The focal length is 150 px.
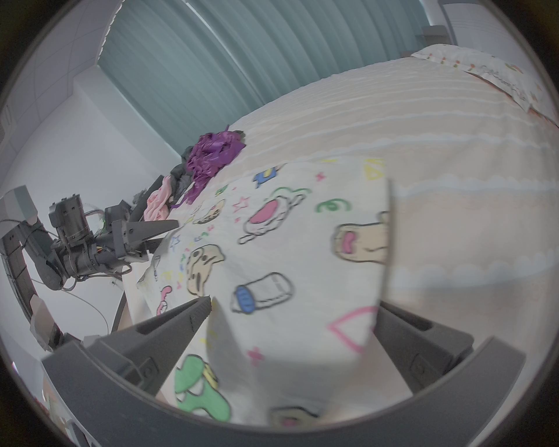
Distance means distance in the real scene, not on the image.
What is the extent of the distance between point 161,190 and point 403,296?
69.5 centimetres

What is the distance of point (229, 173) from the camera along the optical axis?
0.344 m

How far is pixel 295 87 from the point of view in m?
1.023

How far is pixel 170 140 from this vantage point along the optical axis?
1778 millimetres

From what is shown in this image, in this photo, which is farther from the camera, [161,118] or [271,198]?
[161,118]

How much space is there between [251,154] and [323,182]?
28.9 centimetres

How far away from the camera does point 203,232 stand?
15.3 centimetres

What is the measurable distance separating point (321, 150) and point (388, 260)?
171 millimetres

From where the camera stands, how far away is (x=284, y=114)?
452 millimetres

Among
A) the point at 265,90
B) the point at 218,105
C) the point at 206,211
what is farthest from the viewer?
the point at 218,105

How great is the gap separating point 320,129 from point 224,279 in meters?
0.280

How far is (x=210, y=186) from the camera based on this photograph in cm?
37.4

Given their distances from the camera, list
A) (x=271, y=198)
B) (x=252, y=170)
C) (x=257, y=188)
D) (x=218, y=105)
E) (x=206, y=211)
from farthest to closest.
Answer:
(x=218, y=105), (x=252, y=170), (x=206, y=211), (x=257, y=188), (x=271, y=198)

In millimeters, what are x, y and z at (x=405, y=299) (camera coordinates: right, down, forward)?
(77, 46, 69)

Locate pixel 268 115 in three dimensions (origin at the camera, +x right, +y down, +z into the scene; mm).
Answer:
(-47, -501, 603)

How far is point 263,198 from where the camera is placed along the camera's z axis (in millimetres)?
137

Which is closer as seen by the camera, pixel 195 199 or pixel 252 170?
pixel 252 170

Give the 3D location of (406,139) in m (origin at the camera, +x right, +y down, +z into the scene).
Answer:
(0.150, -0.100, 0.130)

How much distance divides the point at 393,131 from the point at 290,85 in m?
1.382

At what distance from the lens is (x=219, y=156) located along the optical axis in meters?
0.380

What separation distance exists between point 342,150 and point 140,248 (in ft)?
1.018

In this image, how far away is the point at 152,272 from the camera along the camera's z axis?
16.4 cm
